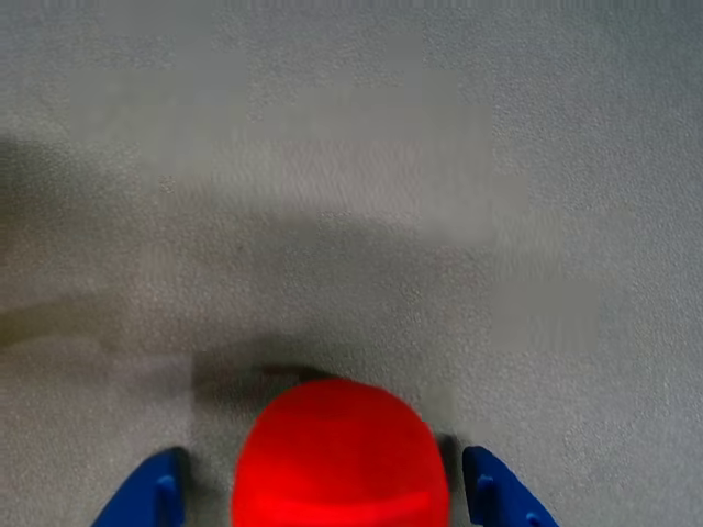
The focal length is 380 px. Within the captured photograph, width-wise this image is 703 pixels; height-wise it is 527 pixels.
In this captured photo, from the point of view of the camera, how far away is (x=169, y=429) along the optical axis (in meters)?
0.094

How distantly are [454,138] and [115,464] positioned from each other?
12.6 centimetres

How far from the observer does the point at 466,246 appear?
0.364 feet

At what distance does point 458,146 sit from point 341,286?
0.184 ft

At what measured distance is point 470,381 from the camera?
0.104 meters

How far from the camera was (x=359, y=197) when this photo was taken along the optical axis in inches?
4.33

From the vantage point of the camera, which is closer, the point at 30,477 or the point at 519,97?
the point at 30,477

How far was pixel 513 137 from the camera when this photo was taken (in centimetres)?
11.9

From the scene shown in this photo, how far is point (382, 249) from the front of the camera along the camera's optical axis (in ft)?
0.354

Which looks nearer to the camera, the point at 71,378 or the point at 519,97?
the point at 71,378

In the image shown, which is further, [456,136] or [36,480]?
[456,136]

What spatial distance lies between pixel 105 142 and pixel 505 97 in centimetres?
11.9

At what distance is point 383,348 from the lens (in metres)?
0.103

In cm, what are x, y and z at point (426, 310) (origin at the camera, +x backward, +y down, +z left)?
(-10.6, 1.2, -2.2)

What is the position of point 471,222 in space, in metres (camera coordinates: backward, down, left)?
(-0.112, -0.014, -0.036)

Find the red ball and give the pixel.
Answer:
[341, 456]

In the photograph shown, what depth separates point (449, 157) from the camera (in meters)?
0.115
